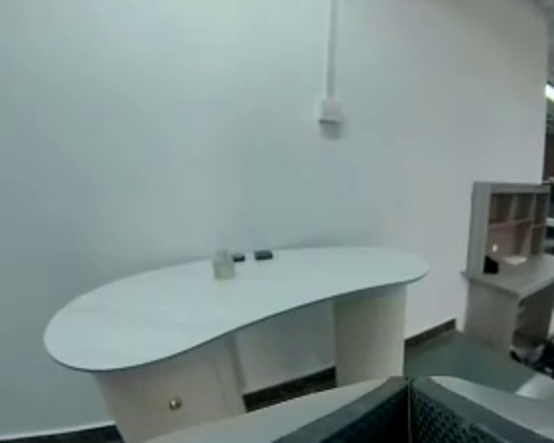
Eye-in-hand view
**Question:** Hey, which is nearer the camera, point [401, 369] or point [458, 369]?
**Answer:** point [401, 369]

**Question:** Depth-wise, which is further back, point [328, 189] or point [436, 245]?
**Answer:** point [436, 245]

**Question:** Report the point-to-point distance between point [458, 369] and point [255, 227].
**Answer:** 1.38 meters

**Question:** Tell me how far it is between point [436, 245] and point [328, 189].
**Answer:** 0.78 meters

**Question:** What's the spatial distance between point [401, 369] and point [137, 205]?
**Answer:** 1.21 meters

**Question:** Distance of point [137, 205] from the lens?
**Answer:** 1.14 meters

